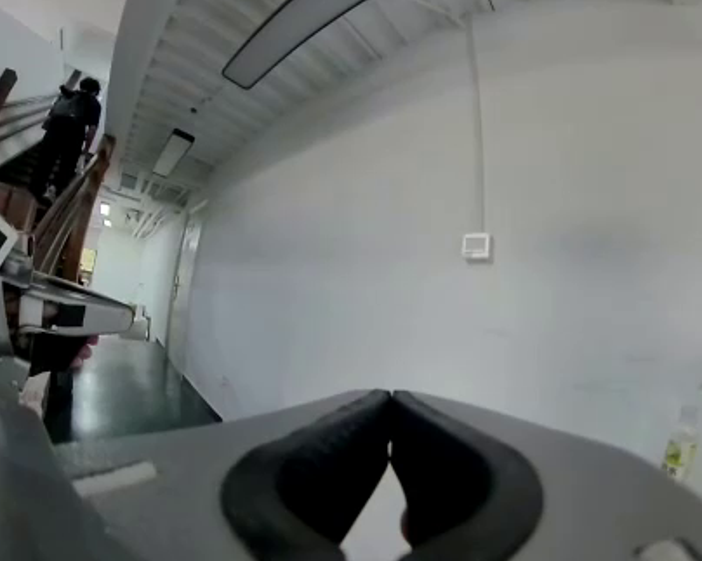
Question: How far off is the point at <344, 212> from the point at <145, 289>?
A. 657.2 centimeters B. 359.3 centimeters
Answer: A

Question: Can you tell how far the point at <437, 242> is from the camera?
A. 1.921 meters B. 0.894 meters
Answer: B

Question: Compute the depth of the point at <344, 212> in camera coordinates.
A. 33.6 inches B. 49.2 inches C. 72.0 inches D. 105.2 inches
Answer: B

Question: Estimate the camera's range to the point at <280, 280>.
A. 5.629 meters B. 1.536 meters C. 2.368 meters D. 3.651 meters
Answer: B

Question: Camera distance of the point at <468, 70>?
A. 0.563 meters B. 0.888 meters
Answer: B

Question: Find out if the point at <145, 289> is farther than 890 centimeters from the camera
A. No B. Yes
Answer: A

